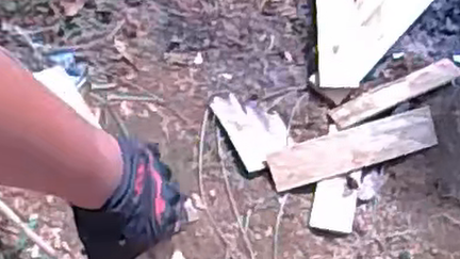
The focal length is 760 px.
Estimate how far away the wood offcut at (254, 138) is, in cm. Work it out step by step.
Endpoints: (215, 96), (259, 171)
True size ≈ 19.3 cm
Apparent size = sqrt((259 - 215)^2 + (171 - 96)^2) = 87 px
Depth = focal length * true size / apparent size = 760 * 19.3 / 87 = 168.6 cm
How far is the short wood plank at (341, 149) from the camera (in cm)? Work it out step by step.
Endpoints: (270, 173), (434, 124)
True size ≈ 37.7 cm
Apparent size = sqrt((434 - 270)^2 + (173 - 124)^2) = 171 px
Depth = focal length * true size / apparent size = 760 * 37.7 / 171 = 167.6 cm
